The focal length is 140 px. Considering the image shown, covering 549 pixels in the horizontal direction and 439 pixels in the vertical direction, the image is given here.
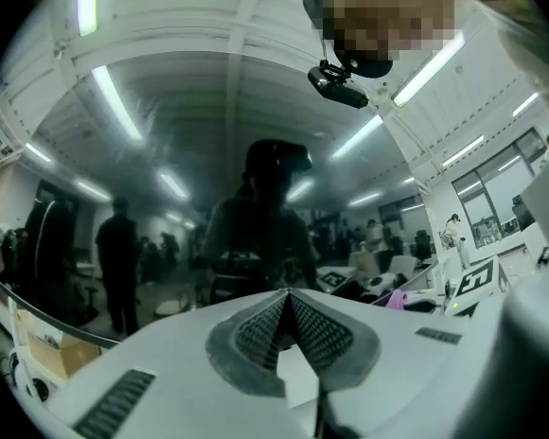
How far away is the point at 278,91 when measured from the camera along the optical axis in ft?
3.635

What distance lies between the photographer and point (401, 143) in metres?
1.820

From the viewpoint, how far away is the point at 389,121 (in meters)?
1.486

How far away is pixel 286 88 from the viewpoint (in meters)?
1.081
